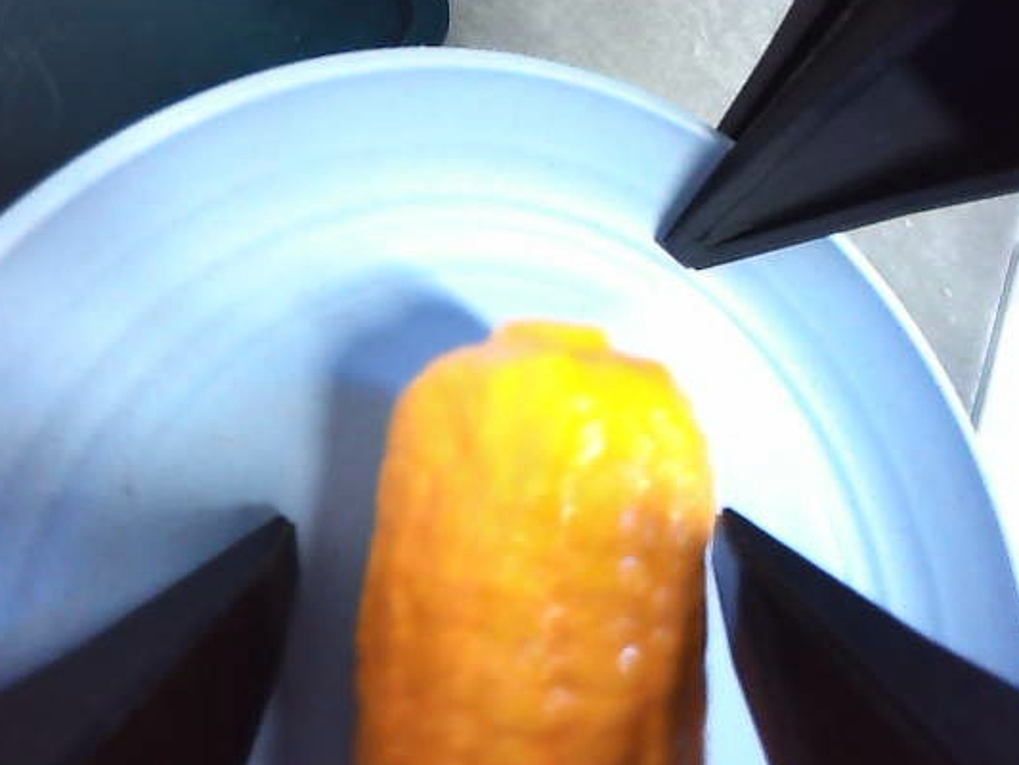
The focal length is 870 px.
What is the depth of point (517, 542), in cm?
10.1
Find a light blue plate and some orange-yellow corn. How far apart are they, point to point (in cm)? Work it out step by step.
Light blue plate: at (132, 349), depth ≈ 11.8 cm
Orange-yellow corn: at (532, 578), depth ≈ 10.0 cm
Difference across the image ≈ 6.0 cm
Depth difference = 11.8 - 10.0 = 1.8 cm
Total distance = √(difference across the image² + depth difference²) = √(6.0² + 1.8²) = 6.3 cm
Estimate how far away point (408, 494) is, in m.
0.110
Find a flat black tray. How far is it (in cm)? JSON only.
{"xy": [75, 23], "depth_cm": 24.2}
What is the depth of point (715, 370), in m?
0.160
